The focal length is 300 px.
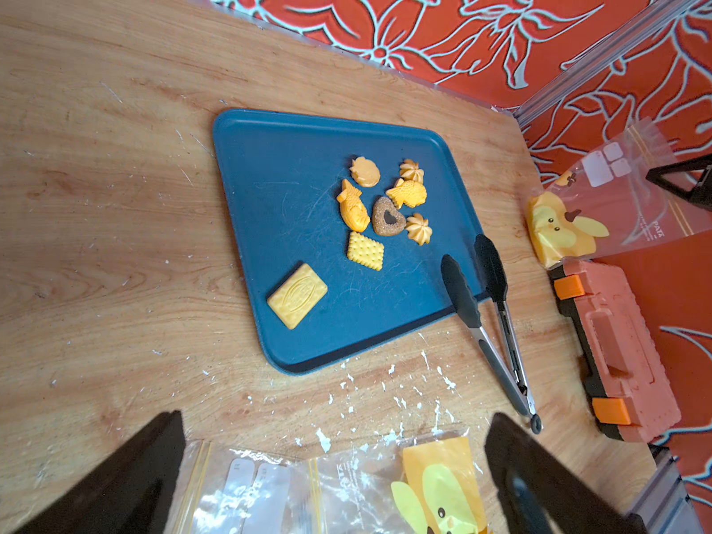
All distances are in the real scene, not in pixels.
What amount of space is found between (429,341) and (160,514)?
1.081 feet

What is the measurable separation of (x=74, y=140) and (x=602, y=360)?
0.727 m

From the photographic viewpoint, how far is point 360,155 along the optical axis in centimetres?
40.6

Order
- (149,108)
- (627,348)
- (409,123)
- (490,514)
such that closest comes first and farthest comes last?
(149,108), (490,514), (409,123), (627,348)

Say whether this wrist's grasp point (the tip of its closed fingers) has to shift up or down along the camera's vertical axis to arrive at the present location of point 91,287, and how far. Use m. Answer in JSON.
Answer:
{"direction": "up", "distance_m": 0.033}

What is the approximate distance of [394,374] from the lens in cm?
33.7

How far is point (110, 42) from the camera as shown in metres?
0.272

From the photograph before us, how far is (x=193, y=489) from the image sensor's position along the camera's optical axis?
21.4 cm

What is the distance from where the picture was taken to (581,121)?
0.711 meters

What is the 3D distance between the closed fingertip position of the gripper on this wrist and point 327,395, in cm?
20.4

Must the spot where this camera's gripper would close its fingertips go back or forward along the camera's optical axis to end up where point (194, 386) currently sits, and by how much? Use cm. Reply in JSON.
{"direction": "forward", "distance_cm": 13.5}

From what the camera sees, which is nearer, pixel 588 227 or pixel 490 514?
pixel 490 514

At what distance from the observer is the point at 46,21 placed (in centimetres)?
24.7

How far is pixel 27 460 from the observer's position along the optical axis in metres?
0.173

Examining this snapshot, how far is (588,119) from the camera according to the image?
27.64 inches

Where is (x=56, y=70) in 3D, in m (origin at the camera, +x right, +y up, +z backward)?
(-0.264, 0.162, -0.240)

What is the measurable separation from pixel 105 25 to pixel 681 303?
3.144 ft

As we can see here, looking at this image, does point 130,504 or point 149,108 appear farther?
point 149,108

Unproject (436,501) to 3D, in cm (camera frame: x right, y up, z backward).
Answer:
(7.9, -22.0, -31.3)

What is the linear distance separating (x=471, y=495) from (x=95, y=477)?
0.374 meters

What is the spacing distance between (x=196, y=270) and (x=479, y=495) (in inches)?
14.82

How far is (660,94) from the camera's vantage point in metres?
0.611

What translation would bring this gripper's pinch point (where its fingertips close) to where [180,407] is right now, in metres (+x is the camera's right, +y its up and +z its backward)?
(-0.128, -0.053, -0.126)

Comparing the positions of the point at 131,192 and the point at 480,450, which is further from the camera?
the point at 480,450

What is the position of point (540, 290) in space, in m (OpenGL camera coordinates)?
(0.324, -0.038, -0.556)

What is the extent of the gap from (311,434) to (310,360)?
0.059 metres

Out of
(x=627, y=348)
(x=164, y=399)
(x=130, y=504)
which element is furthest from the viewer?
(x=627, y=348)
